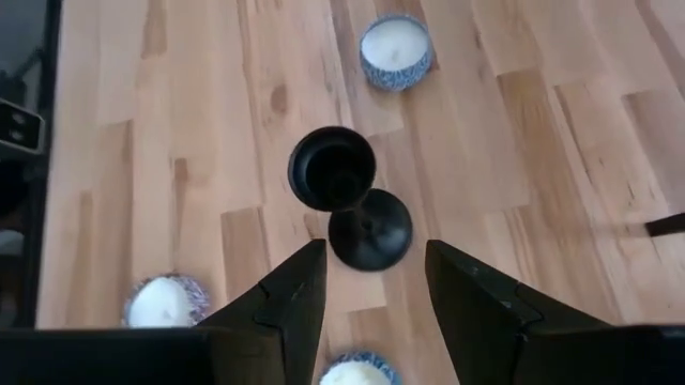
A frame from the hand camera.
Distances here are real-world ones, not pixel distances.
The distance of the spot at pixel x=453, y=293 from the spot at pixel x=386, y=56 is about 25.8 cm.
Looking through the camera, the spot at pixel x=202, y=135 is about 34.4 cm away.
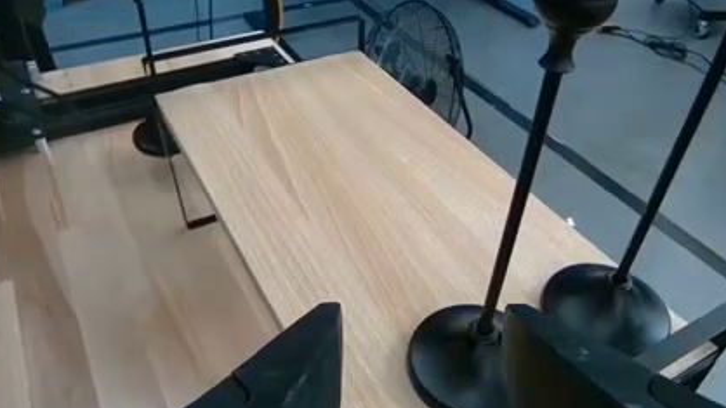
The distance of the spot at pixel x=33, y=139 from the spot at pixel x=306, y=264 is about 49.9 cm.
Looking through the camera, the spot at pixel x=306, y=264 is about 34.0 cm away.
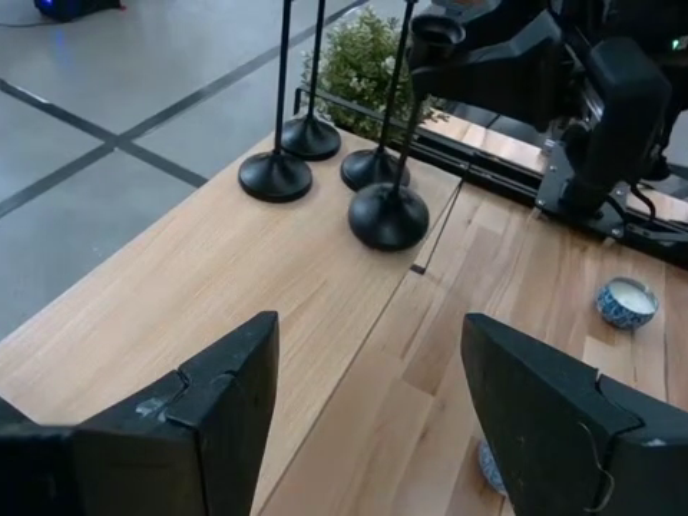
The distance of the spot at pixel x=667, y=387 from the spot at pixel x=49, y=400 is about 60.7 cm.
Looking through the camera, the spot at pixel x=463, y=234 is about 67.1 cm away.
